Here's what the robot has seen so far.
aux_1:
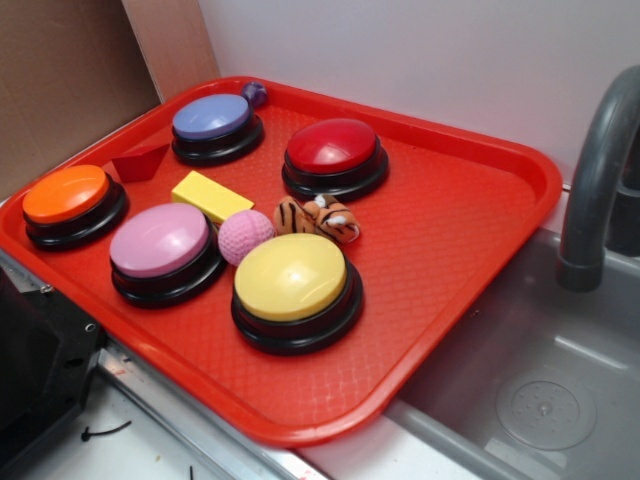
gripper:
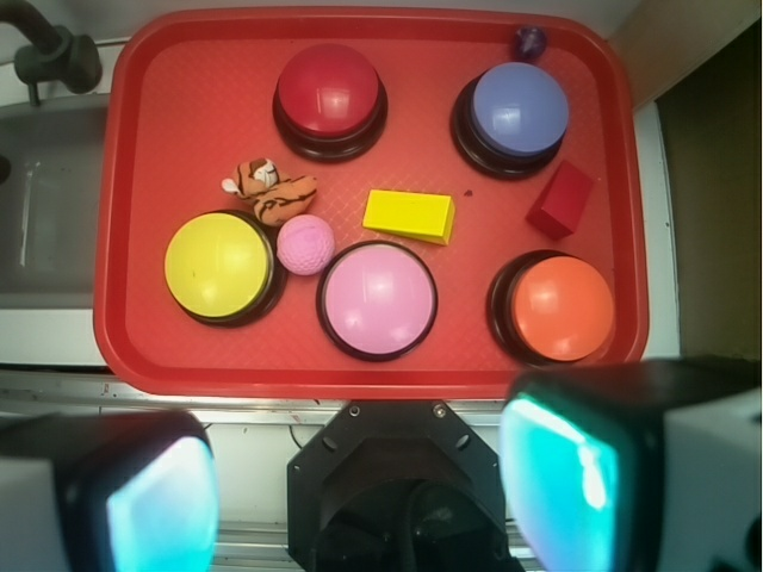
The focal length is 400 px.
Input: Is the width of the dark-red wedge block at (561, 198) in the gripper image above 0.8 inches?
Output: yes
